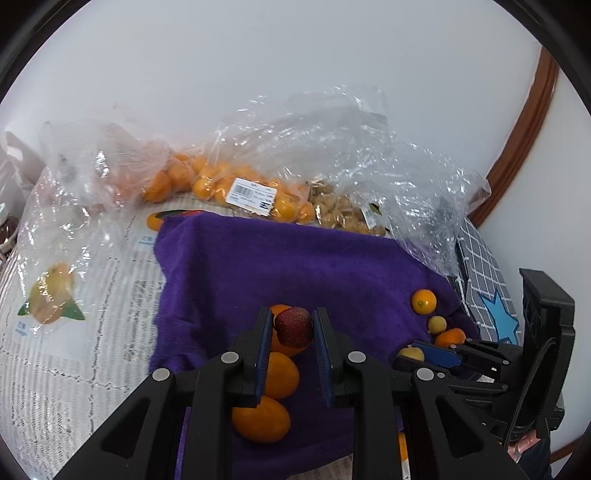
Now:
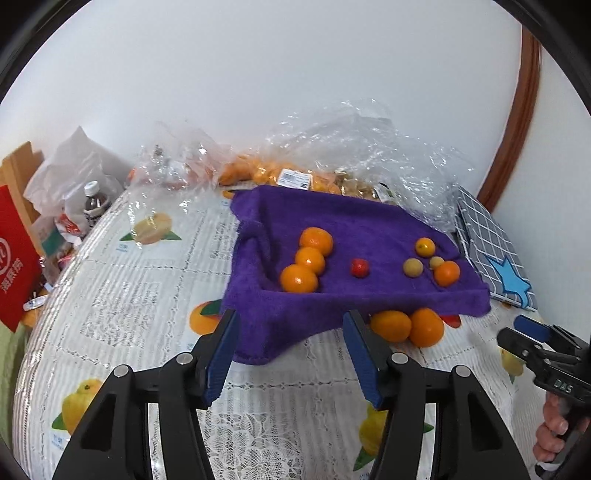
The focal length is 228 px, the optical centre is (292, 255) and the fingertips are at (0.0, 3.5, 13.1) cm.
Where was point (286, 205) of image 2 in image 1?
[237, 248]
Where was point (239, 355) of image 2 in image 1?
out of view
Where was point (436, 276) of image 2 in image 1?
[436, 345]
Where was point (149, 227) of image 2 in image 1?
[44, 298]
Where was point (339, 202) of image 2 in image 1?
[316, 238]
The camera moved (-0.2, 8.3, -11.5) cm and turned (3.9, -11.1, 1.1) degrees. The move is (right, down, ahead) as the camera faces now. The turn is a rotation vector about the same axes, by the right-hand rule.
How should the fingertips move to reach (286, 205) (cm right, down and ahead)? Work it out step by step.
Same point in image 1: (237, 248)
Lens distortion: small
Without the rotation = (237, 248) rotated by (-3.9, 11.1, -1.1) degrees = (282, 264)
Disparity in y = 264 - 205 = 59 px
Pixels from centre = 264 - 255 = 9 px
Depth = (focal length * move down - pixels from centre * move ahead) / disparity = (228 * 8.3 - 9 * (-11.5)) / 59 = (1892.4 - (-103.5)) / 59 = 1995.9 / 59 = 33.8 cm
Right of the camera = (x - centre x) * depth / focal length = (286 - 292) * 33.8 / 228 = -0.9 cm
Down from the camera = (y - centre y) * depth / focal length = (205 - 255) * 33.8 / 228 = -7.4 cm
Offset = (right, down, depth) - fingertips = (-0.9, -7.4, 33.8) - (0.0, 3.5, 13.1) = (-0.9, -10.9, 20.7) cm
Is that point where the fingertips would close? no
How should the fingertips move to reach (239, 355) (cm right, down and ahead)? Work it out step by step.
Same point in image 1: out of view, so can't triangulate
Depth ~ 16.1 cm
Right of the camera ~ -4.1 cm
Down from the camera ~ 7.7 cm
Offset = (right, down, depth) - fingertips = (-4.1, 7.7, 16.1) - (0.0, 3.5, 13.1) = (-4.1, 4.2, 3.0) cm
Is that point where the fingertips would close? no
